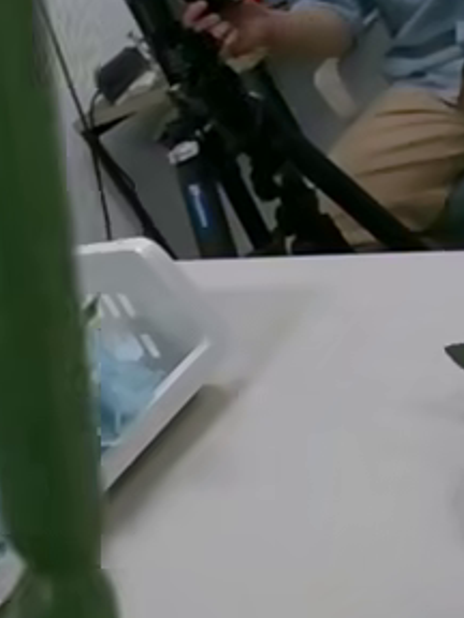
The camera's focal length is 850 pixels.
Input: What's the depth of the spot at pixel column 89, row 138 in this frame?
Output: 2.480 m, roughly.
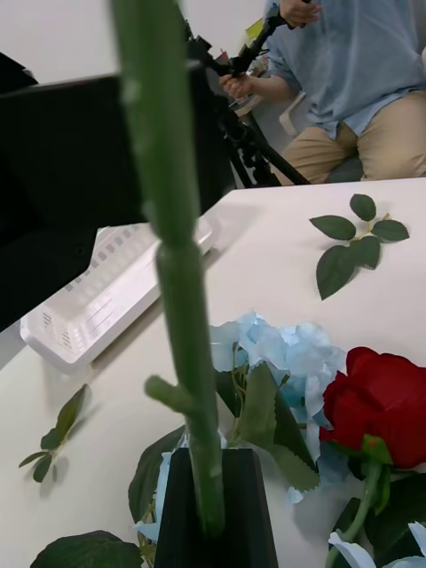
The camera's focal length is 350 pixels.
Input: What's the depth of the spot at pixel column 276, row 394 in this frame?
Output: 0.214 m, roughly.
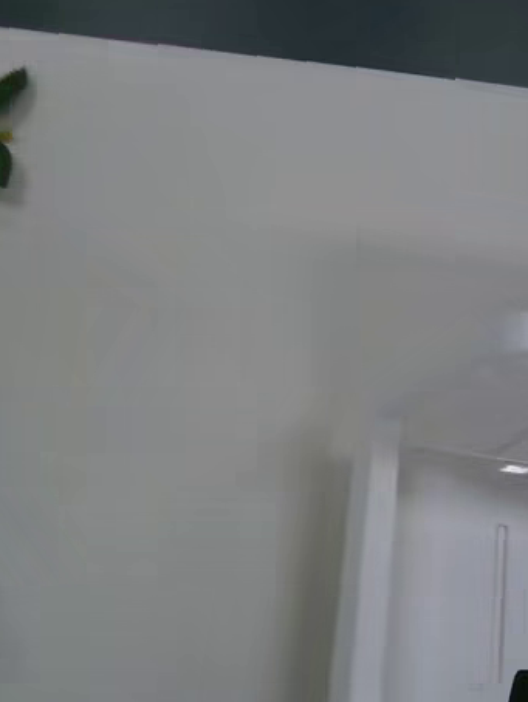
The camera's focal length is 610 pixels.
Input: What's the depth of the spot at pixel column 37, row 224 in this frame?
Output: 0.343 m, roughly.
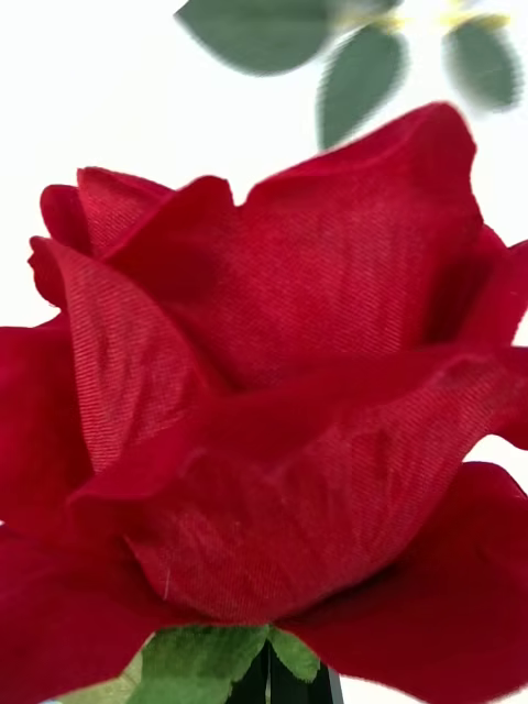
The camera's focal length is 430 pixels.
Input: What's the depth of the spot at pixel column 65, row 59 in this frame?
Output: 0.223 m, roughly.
